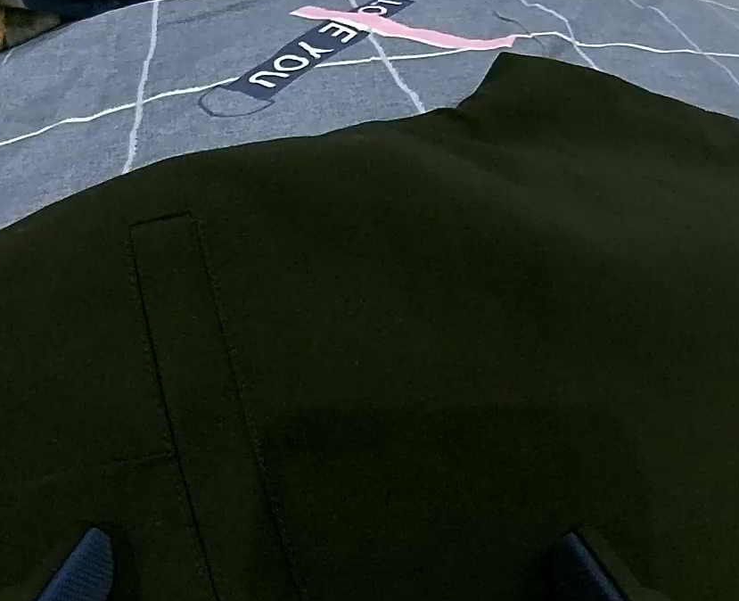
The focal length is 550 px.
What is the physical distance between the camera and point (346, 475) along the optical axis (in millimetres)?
107

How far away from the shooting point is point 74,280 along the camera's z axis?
0.123m

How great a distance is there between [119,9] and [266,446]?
346 mm

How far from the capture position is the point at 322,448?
4.30 inches

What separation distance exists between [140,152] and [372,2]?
18.7cm

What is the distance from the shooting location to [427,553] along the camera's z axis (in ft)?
0.328

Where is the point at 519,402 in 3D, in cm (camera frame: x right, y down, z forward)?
(3.4, 2.2, 11.9)

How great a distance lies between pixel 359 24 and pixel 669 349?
24.7cm

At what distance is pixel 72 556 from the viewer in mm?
81

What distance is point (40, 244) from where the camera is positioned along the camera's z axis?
12.8cm

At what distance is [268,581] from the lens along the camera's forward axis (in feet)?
0.310

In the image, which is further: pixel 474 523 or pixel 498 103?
pixel 498 103

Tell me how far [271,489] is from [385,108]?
0.588ft

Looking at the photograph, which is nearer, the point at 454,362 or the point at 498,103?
the point at 454,362

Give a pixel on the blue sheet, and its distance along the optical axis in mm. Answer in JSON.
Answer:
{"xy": [17, 143], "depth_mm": 226}

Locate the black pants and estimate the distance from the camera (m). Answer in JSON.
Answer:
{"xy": [418, 348], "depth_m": 0.123}

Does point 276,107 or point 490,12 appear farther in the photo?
point 490,12

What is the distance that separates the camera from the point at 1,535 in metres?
0.091

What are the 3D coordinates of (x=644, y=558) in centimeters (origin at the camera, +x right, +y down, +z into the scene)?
(6.2, 5.5, 10.1)
